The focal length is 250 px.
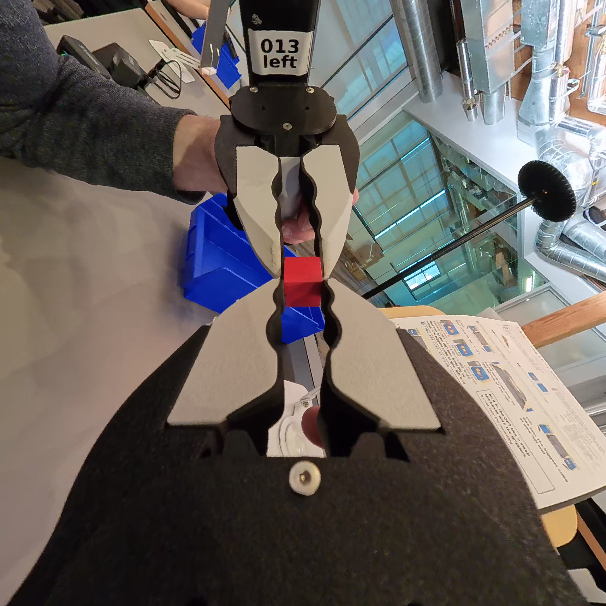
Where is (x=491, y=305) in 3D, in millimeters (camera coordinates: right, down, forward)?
(3184, 40, 4286)

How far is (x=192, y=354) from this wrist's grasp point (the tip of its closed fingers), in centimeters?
7.7

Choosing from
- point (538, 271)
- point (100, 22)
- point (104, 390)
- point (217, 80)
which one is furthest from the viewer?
point (538, 271)

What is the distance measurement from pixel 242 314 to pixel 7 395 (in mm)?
248

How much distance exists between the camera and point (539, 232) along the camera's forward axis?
292.9 cm

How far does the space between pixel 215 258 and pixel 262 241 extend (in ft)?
1.39

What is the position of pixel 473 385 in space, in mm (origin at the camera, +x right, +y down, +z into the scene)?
(263, 128, 392)

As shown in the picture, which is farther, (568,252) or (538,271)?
(538,271)

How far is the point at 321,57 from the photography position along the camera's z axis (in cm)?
405.9

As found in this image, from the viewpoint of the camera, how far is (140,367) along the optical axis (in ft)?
0.98

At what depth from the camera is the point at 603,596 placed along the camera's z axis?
2.27 m

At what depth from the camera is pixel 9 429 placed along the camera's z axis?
0.641ft

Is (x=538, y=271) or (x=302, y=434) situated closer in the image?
(x=302, y=434)

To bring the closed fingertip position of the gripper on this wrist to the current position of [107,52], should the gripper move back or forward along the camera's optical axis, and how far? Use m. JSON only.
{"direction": "forward", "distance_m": 0.562}

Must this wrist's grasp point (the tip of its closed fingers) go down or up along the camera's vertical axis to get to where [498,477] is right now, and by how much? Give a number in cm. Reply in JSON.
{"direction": "down", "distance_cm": 4.7}

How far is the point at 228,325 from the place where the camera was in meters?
0.09

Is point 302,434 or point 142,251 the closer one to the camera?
point 142,251

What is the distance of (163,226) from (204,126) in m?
0.26

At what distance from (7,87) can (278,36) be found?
0.824 feet

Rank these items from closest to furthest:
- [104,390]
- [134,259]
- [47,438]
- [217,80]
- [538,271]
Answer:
1. [47,438]
2. [104,390]
3. [134,259]
4. [217,80]
5. [538,271]

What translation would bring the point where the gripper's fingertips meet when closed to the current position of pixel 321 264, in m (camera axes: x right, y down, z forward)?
(0.010, -0.012, 0.001)

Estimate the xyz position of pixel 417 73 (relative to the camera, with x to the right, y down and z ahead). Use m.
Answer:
(1.764, -3.545, 3.931)

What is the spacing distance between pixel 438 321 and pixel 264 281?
41.1 centimetres

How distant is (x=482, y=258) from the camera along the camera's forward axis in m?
4.75

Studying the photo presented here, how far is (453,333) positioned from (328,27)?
5381 millimetres

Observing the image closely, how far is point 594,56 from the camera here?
2.02m

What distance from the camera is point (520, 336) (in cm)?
54.1
